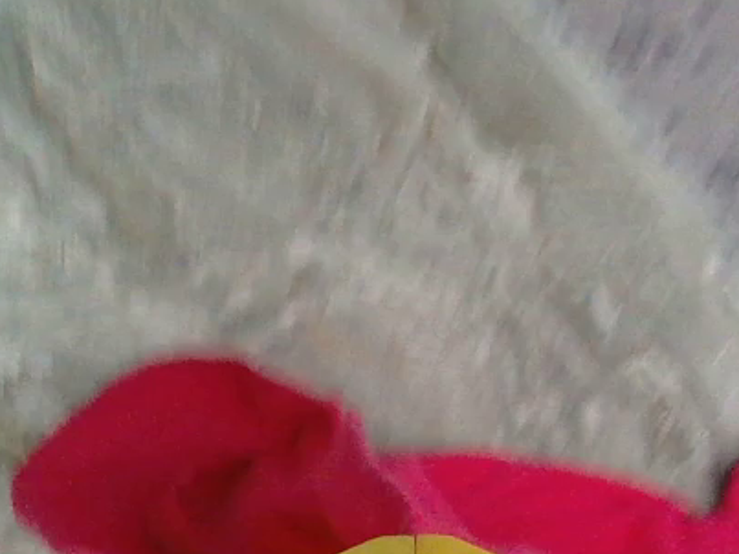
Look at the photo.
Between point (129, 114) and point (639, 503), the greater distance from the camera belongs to point (639, 503).
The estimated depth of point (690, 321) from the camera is 48.3 cm.
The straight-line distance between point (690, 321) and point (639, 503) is 13.4 cm.
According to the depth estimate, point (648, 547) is 42.4 cm from the camera.
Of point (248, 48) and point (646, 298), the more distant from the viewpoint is point (646, 298).
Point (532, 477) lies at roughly 39.4 cm from the camera.
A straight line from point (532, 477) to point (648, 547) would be 10.0 cm long.
